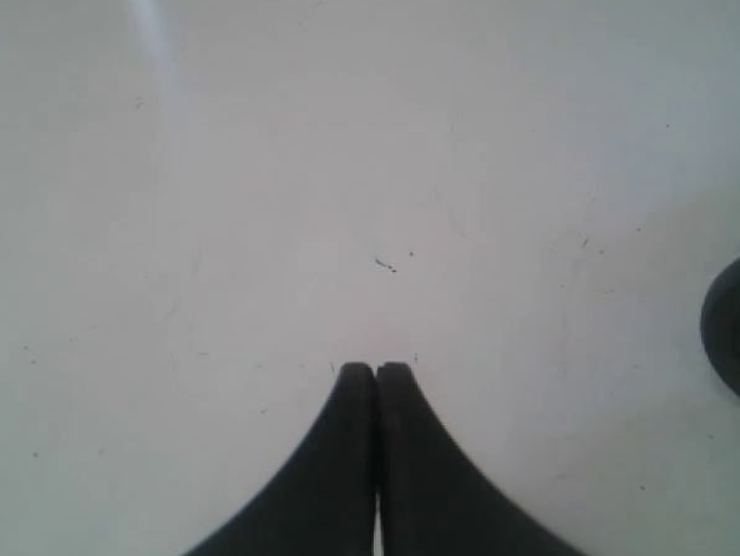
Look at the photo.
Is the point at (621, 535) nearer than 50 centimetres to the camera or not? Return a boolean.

true

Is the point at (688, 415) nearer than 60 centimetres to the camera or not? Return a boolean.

true

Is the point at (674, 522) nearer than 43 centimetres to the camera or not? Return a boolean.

true

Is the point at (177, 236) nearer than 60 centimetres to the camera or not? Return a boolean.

true

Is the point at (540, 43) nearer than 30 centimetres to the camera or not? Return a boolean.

false

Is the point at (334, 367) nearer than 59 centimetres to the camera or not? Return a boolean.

true

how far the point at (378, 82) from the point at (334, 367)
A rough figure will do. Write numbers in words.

twenty-six centimetres

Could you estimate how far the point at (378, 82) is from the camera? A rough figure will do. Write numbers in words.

forty-five centimetres

